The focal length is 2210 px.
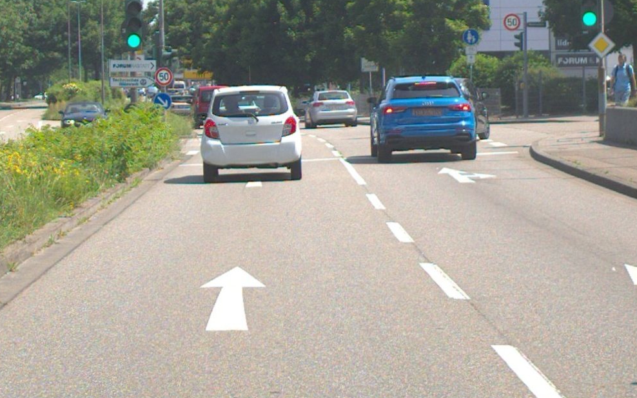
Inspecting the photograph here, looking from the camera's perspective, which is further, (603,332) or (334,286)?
(334,286)

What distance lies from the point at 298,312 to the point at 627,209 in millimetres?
12545

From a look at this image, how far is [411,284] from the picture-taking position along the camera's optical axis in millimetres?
17024

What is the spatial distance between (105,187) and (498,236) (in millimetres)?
7075

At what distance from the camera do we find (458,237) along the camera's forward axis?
2235 centimetres

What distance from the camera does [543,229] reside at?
2338 cm

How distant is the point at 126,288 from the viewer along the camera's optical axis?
54.6 feet

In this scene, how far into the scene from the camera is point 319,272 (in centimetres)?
1819

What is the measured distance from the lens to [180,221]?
24.8m

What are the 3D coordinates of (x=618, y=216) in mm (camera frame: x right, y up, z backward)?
(3480, -197, -25740)

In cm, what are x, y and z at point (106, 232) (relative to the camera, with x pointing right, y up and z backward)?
(-226, -35, -2356)

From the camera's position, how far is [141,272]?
18111mm

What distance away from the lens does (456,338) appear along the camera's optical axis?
44.1 feet

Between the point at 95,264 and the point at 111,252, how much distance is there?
1.57m

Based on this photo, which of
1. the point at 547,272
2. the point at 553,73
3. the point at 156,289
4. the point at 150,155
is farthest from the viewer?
the point at 553,73

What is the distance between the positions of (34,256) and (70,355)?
6.24 meters

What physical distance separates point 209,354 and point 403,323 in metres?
1.96

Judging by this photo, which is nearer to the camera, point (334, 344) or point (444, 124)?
point (334, 344)

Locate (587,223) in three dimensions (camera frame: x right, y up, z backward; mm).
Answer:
(2955, -260, -24337)

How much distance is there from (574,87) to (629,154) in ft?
123

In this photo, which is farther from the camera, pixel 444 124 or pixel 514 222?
pixel 444 124

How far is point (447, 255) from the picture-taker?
19.7 metres

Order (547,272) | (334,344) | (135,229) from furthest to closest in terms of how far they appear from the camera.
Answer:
(135,229) → (547,272) → (334,344)
